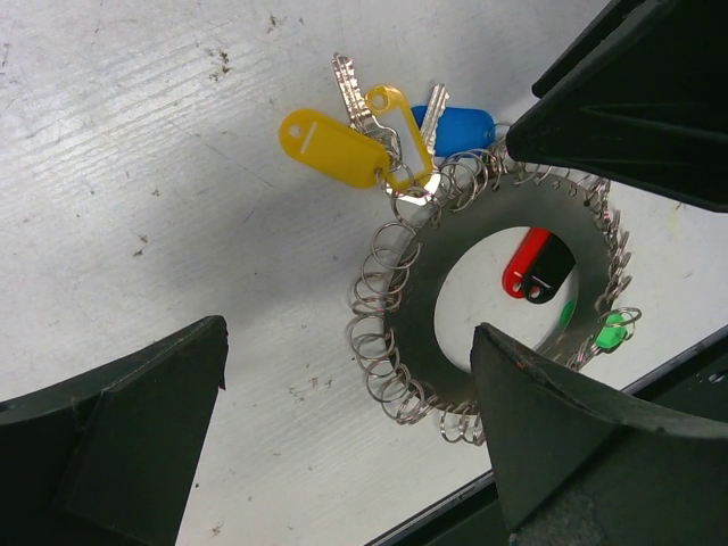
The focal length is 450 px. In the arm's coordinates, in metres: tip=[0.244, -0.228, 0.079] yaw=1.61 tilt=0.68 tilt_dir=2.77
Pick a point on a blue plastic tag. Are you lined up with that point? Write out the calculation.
Blue plastic tag: pixel (466, 130)
Where the gripper would land if lowered straight down: (310, 279)
Error right in the picture ≈ 0.074 m
Error up in the picture ≈ 0.067 m
Picture right, in the arm's axes = (cos(yaw), sin(yaw)) = (cos(1.61), sin(1.61)) = (-0.039, 0.999)
Picture up, in the arm's axes = (-sin(yaw), cos(yaw)) = (-0.999, -0.039)
Move = error right × picture right + error up × picture up = 0.074 × (-0.039, 0.999) + 0.067 × (-0.999, -0.039) = (-0.070, 0.071) m
New position = tip + move = (0.244, -0.228) + (-0.070, 0.071) = (0.174, -0.157) m
Length of the move = √((-0.070)² + 0.071²) = 0.100 m
Lined up (within 0.02 m)? 0.100 ≥ 0.02, so no
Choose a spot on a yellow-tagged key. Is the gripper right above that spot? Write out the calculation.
Yellow-tagged key: pixel (314, 139)
Where the gripper would land if lowered straight down: (310, 279)
Error right in the picture ≈ 0.002 m
Error up in the picture ≈ 0.062 m
Picture right, in the arm's axes = (cos(yaw), sin(yaw)) = (cos(1.61), sin(1.61)) = (-0.039, 0.999)
Picture up, in the arm's axes = (-sin(yaw), cos(yaw)) = (-0.999, -0.039)
Move = error right × picture right + error up × picture up = 0.002 × (-0.039, 0.999) + 0.062 × (-0.999, -0.039) = (-0.062, 0.000) m
New position = tip + move = (0.244, -0.228) + (-0.062, 0.000) = (0.182, -0.228) m
Length of the move = √((-0.062)² + 0.000²) = 0.062 m
Lined up (within 0.02 m)? 0.062 ≥ 0.02, so no
